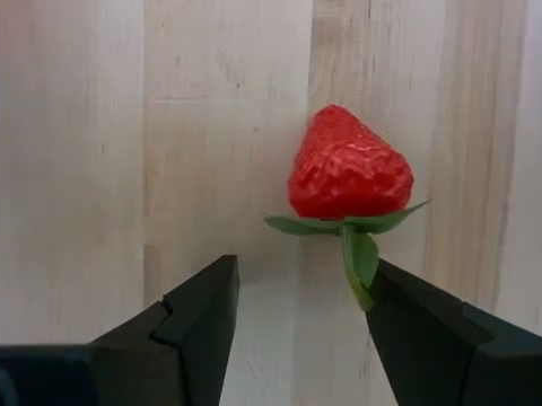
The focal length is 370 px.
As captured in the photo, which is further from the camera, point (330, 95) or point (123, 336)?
point (330, 95)

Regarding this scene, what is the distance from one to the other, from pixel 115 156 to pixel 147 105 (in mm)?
16

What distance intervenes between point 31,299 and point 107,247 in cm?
2.5

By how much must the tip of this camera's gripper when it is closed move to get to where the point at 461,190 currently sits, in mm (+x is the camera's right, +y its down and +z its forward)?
(51, -24, 5)

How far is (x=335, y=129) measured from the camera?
9.4 cm

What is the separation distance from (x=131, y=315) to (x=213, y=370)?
0.04m

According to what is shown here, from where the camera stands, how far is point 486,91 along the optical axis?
111 millimetres

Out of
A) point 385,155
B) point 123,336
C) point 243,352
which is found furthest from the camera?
point 243,352

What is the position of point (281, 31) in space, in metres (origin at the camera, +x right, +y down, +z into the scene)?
(0.003, -0.048, 0.102)

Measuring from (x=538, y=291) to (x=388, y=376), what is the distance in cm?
6.9

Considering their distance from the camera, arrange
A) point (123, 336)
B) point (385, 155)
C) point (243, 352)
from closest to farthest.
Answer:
point (123, 336) → point (385, 155) → point (243, 352)

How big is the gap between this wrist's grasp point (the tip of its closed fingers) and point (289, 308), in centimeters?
1.3

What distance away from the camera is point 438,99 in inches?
4.37

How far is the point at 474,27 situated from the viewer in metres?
0.11

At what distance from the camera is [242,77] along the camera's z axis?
101 millimetres

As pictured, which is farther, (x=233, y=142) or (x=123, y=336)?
(x=233, y=142)

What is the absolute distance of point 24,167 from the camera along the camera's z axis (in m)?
0.10

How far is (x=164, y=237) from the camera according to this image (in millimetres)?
104

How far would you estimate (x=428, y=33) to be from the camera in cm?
10.8

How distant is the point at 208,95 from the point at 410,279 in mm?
71

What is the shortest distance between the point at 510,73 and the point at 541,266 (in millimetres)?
63

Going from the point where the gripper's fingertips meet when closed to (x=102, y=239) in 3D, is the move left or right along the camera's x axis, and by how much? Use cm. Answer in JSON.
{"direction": "left", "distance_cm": 5.6}

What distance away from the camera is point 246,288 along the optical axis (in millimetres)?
111

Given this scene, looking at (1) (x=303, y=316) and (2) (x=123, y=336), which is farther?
(1) (x=303, y=316)

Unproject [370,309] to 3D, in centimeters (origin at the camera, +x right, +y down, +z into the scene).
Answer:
(2.6, 2.8, 9.5)

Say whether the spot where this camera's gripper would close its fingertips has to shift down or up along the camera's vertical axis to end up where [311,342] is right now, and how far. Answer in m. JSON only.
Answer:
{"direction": "down", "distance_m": 0.024}

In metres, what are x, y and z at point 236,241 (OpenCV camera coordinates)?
(-0.010, 0.012, 0.108)
